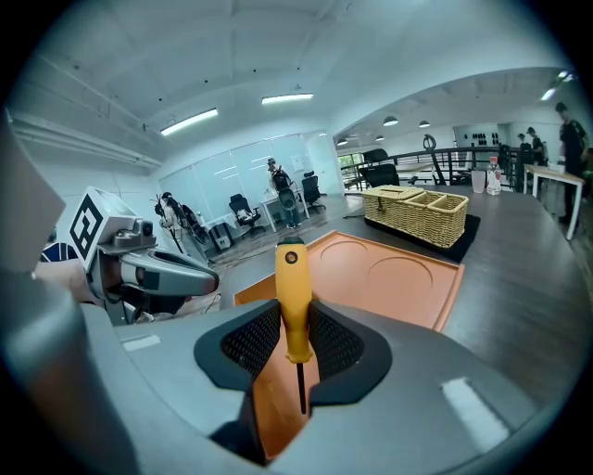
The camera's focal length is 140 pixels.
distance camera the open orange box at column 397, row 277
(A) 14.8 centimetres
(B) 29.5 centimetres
A
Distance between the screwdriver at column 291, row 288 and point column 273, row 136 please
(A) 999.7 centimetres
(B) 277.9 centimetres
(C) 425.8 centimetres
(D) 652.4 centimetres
C
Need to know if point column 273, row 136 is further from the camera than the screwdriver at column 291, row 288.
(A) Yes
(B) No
A
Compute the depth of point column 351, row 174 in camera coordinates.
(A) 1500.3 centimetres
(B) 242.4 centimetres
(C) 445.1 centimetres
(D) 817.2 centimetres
C
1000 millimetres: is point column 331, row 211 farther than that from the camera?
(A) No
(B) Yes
B
